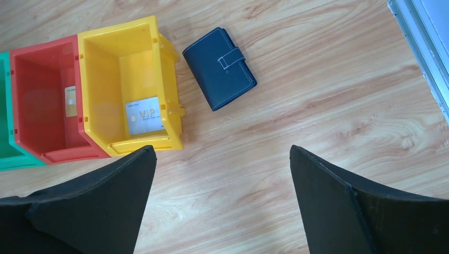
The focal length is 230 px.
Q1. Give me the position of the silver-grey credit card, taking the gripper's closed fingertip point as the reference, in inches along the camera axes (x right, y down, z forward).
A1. -4.8, -1.4, 8.6

